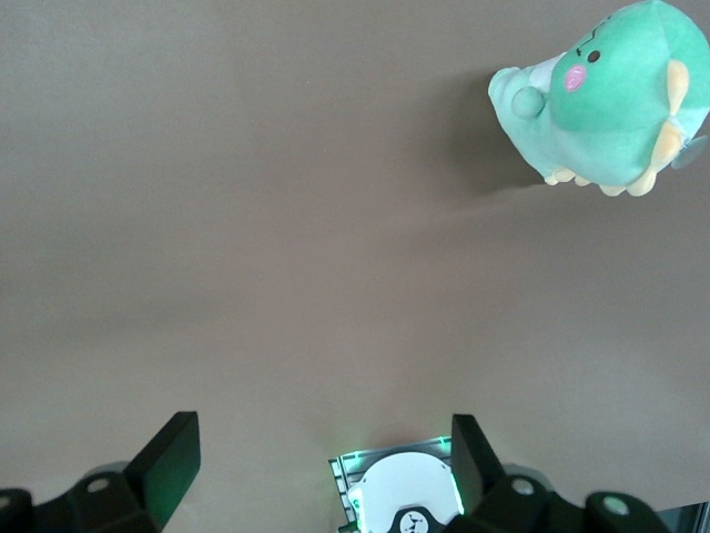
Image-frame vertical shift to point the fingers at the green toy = up
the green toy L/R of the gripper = right
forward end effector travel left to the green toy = 15.2cm
